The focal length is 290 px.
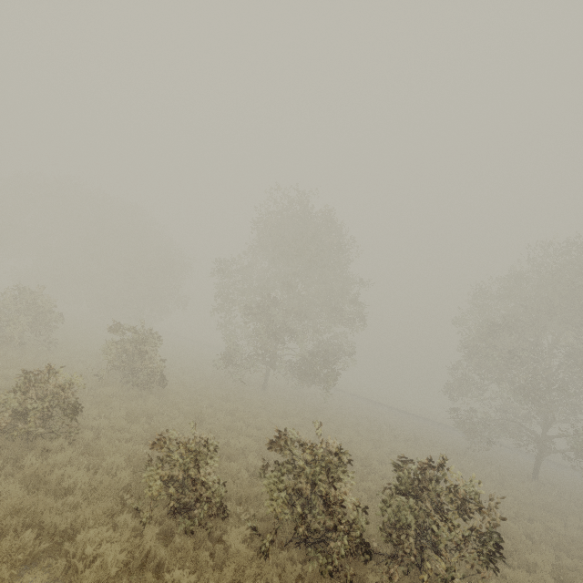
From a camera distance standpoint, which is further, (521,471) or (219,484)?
(521,471)

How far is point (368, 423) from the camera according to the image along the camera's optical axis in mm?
24422

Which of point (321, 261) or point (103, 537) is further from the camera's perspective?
point (321, 261)

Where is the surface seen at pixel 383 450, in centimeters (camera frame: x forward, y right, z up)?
(1780, 564, -970)

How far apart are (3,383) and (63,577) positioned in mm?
8816

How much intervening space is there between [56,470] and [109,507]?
1628 mm

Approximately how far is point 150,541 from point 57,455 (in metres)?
3.57

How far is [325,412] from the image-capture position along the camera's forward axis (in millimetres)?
23453

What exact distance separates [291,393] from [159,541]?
916 inches

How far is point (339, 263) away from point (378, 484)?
16637mm

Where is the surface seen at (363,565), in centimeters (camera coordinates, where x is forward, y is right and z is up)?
(665, 163, -624)

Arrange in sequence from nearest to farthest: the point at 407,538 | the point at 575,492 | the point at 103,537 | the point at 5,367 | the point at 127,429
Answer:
the point at 103,537
the point at 407,538
the point at 127,429
the point at 5,367
the point at 575,492

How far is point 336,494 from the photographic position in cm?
633

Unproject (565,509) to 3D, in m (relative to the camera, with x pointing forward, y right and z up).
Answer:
(17.55, 16.48, -13.13)

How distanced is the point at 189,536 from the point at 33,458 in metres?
4.08

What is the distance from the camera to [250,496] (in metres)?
8.44

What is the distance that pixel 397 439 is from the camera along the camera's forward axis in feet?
73.7

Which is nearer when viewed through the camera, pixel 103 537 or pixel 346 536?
pixel 103 537

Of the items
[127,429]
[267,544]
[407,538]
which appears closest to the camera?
[267,544]
